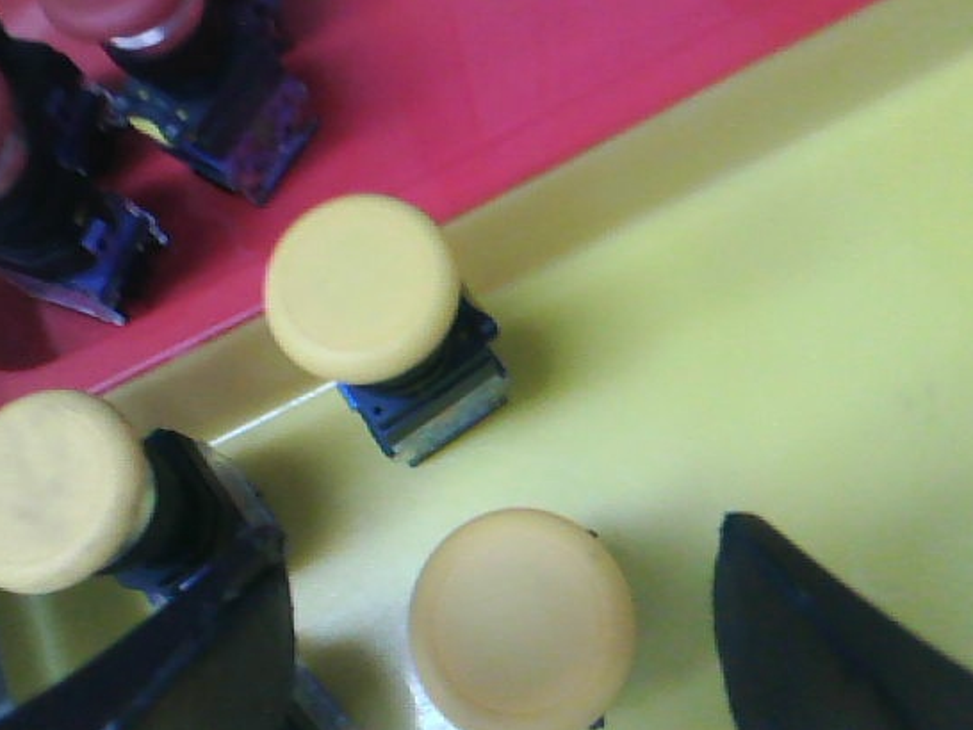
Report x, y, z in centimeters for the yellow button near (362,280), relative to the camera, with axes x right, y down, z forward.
(-2.6, -1.3, 17.0)
